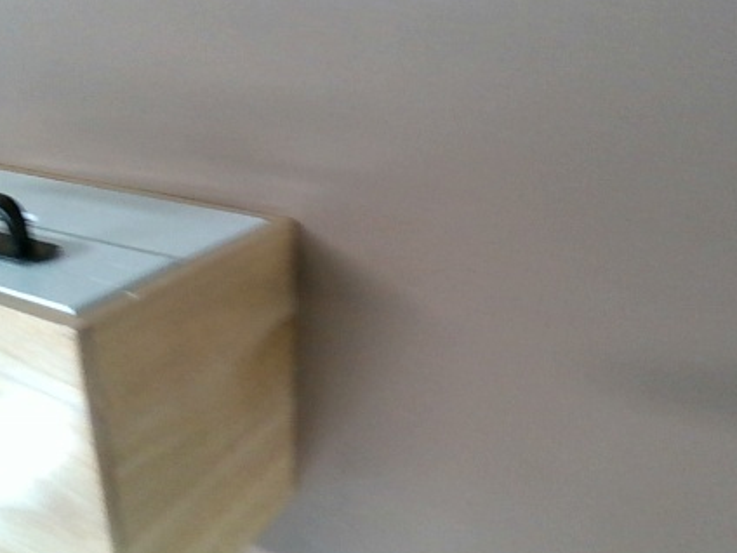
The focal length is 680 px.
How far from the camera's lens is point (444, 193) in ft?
1.430

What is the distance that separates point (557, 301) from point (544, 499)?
0.150 meters

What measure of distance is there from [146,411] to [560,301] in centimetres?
25.9

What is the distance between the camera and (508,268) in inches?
17.06

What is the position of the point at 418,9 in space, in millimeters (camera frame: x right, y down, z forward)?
(28, -154, 407)

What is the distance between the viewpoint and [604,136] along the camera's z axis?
38.7cm

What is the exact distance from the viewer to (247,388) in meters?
0.478

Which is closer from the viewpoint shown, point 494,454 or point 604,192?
point 604,192

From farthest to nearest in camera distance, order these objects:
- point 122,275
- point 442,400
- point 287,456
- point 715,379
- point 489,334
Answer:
1. point 287,456
2. point 442,400
3. point 489,334
4. point 715,379
5. point 122,275

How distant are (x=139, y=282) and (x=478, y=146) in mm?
215

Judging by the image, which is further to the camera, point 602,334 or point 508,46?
point 602,334

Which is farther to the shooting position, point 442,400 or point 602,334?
point 442,400

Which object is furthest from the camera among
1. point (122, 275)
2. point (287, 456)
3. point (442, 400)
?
point (287, 456)

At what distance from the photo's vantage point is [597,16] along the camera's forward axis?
370 millimetres

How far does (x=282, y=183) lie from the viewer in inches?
19.09

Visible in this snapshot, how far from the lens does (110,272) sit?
38.0 cm

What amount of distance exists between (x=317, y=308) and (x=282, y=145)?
122mm

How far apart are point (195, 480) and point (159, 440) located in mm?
60

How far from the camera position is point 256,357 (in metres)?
0.479

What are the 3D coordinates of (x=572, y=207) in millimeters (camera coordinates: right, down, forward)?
(118, -39, 406)

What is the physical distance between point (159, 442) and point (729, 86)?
14.35 inches

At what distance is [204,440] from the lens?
0.439 m

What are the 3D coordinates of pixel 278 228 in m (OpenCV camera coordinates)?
(-0.064, -0.033, 0.476)
